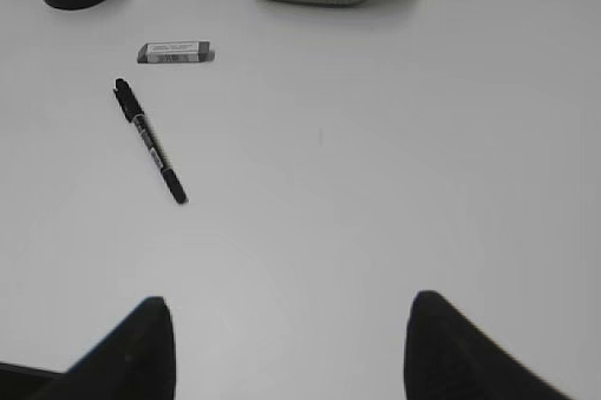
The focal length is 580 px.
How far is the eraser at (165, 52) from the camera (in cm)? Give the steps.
Physical size ≈ 6.2 cm
Opposite edges: (138, 53), (209, 51)
Apparent size = √((209 - 138)² + (53 - 51)²) = 71 px
Depth = focal length · physical size / apparent size = 580 · 6.2 / 71 = 50.6 cm
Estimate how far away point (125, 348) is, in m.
0.094
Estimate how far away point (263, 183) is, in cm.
42.6
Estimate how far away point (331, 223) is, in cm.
40.2
